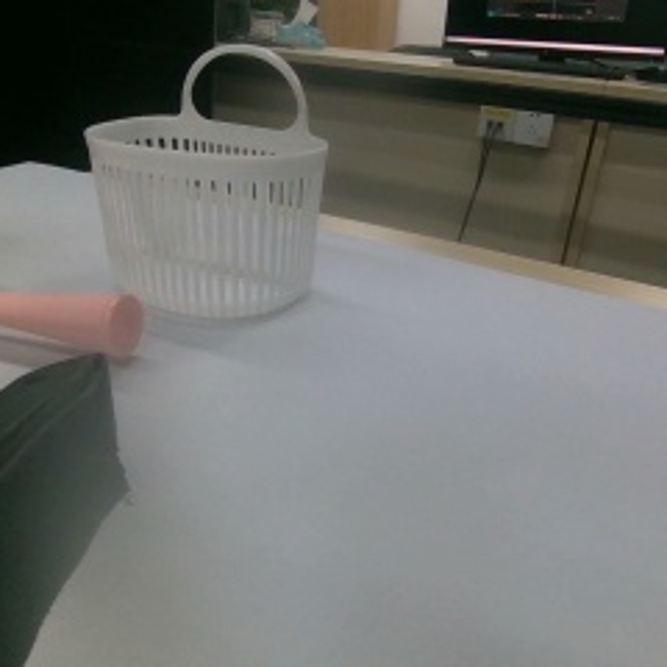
**What's the basket at (x=207, y=184)'s width? Tell me briefly.**
0.125 m or so.

**What's the depth of the basket at (x=207, y=184) in this frame? Tell me briefly.**
0.304 m.

